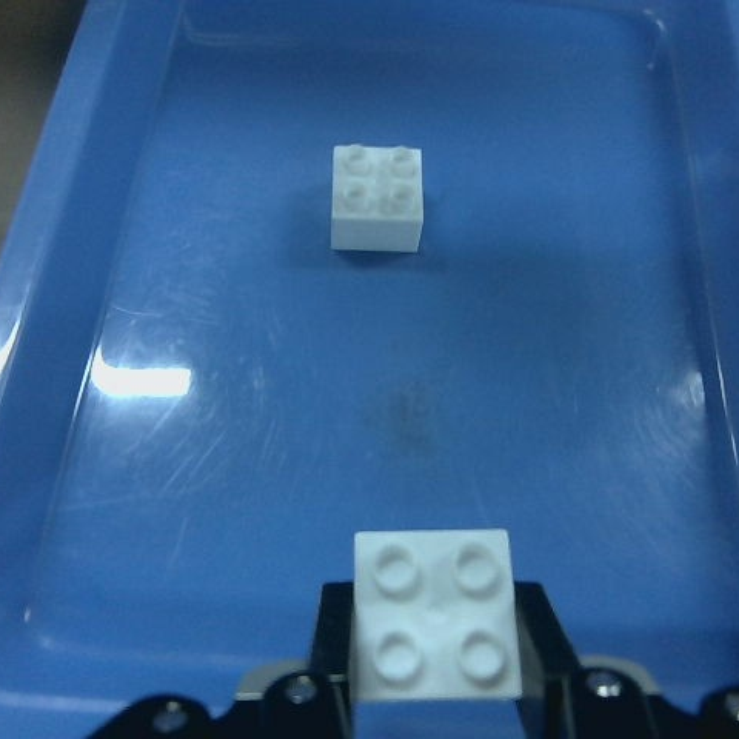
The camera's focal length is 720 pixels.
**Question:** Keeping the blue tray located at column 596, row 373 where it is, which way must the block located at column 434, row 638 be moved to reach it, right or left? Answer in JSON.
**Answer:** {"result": "right"}

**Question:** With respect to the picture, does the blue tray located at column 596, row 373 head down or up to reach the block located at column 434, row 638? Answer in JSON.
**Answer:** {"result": "down"}

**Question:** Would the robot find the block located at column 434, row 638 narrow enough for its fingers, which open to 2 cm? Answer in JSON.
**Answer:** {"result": false}

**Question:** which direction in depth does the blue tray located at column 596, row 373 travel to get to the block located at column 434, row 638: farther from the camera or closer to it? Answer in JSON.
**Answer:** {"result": "closer"}

